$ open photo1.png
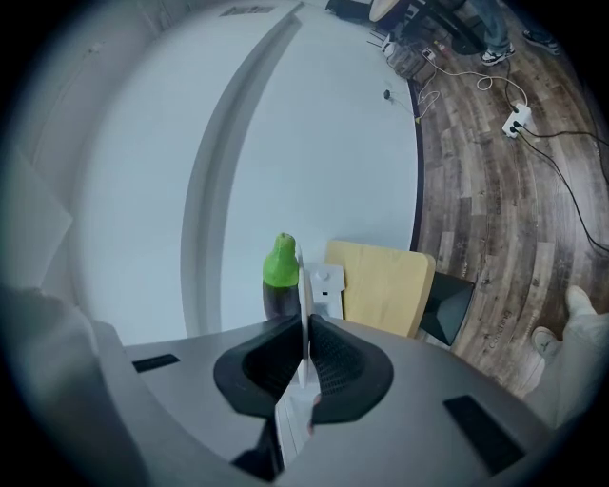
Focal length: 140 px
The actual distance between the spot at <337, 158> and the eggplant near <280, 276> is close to 90.0 cm.
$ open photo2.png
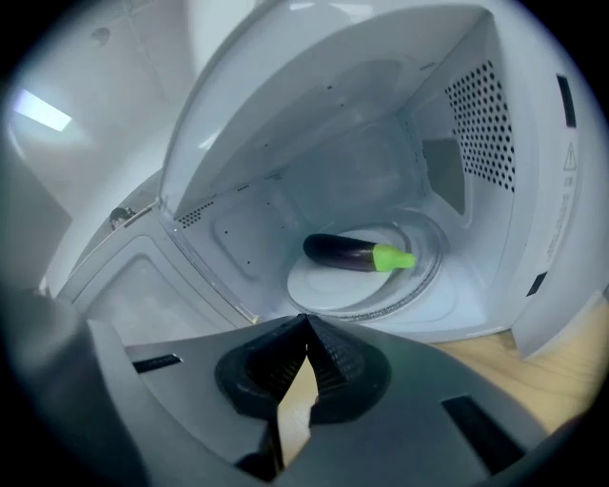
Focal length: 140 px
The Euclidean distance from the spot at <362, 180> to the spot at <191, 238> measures 31.5 cm.
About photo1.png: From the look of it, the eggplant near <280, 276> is 11.1 cm from the camera.
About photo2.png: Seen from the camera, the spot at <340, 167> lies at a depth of 27.1 cm.
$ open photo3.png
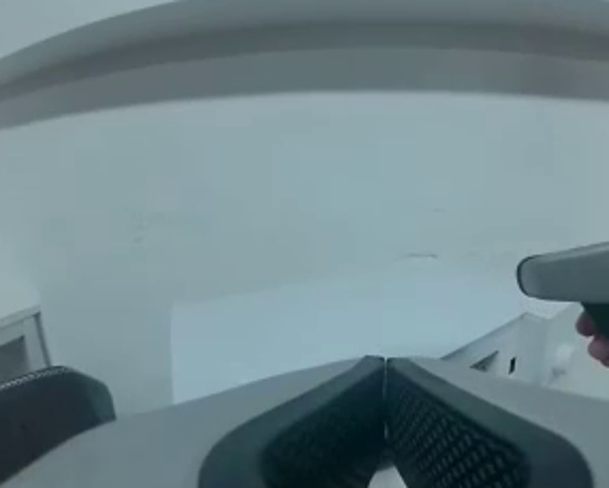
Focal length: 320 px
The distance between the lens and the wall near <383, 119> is 60.0 cm.
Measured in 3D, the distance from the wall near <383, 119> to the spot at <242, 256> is 42.0 cm.
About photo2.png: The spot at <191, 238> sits 16.4 cm from the camera.
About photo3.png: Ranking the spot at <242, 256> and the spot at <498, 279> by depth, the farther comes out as the spot at <242, 256>.
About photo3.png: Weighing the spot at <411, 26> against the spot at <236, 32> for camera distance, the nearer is the spot at <411, 26>.
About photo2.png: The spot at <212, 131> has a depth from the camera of 6.1 cm.
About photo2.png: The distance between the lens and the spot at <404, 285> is 14.5 cm.
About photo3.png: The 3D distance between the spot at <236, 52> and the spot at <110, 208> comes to 49.4 cm.
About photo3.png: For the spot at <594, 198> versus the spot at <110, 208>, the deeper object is the spot at <110, 208>.
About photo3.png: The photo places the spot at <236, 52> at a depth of 65.1 cm.
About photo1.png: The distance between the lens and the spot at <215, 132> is 60.6 cm.
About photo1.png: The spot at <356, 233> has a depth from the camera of 85.8 cm.
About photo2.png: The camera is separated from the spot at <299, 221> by 37.6 cm.
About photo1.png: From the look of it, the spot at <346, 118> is 78.3 cm from the camera.
